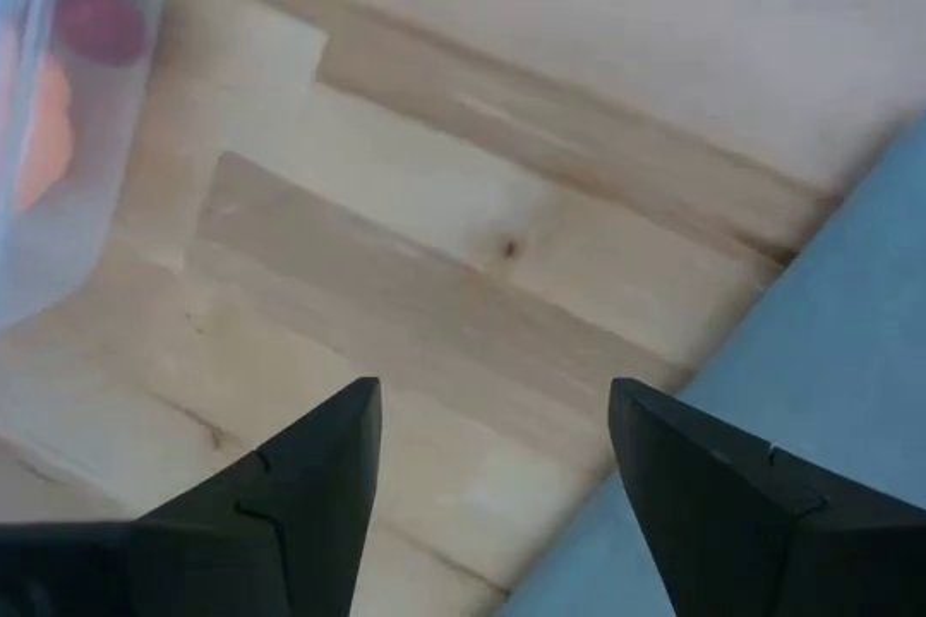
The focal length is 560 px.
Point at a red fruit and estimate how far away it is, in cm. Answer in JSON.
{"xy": [100, 24], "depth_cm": 16.3}
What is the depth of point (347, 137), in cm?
16.4
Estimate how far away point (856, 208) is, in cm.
14.1
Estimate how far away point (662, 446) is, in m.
0.09
